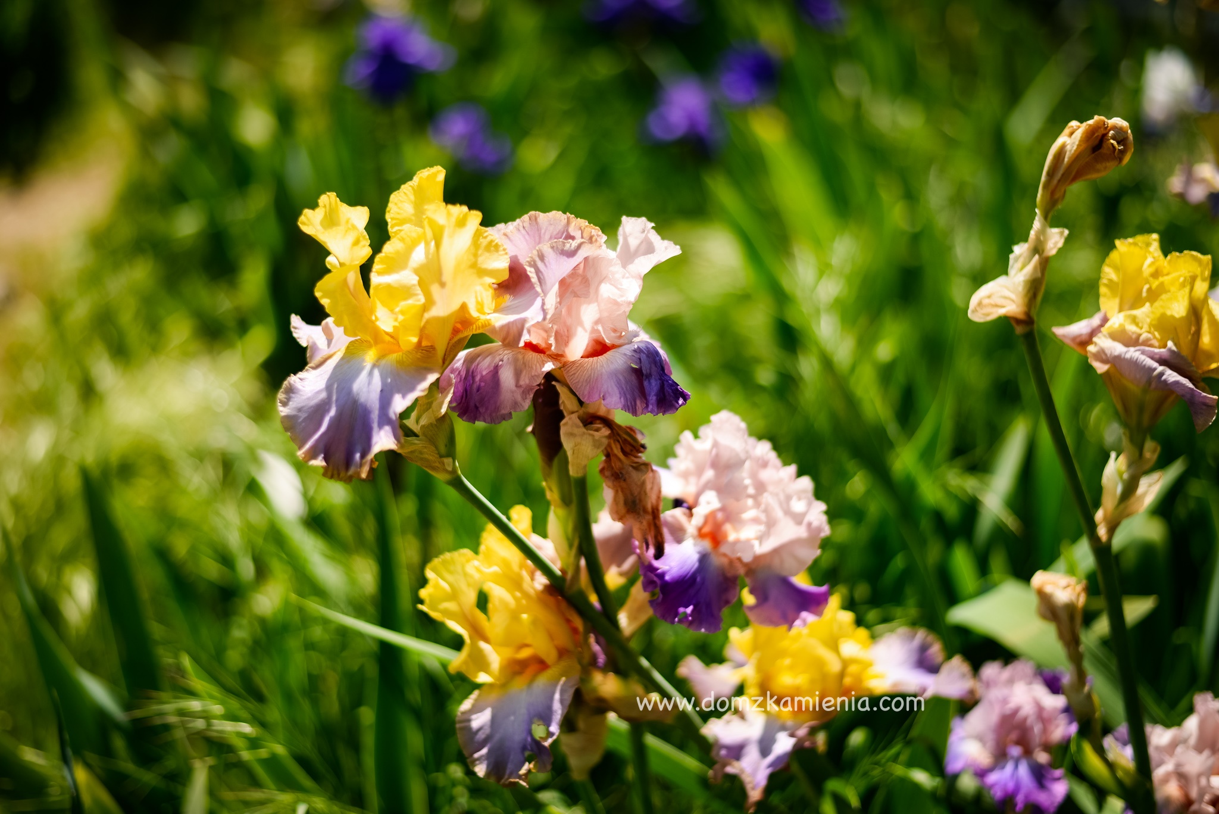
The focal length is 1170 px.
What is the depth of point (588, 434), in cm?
50.6
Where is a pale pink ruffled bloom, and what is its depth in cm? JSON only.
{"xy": [568, 323], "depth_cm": 51.1}
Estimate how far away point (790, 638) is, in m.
0.617
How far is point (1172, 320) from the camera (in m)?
0.539
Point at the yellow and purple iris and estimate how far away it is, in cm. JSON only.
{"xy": [387, 321], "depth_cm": 51.9}
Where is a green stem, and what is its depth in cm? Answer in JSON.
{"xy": [577, 603], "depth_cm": 55.1}
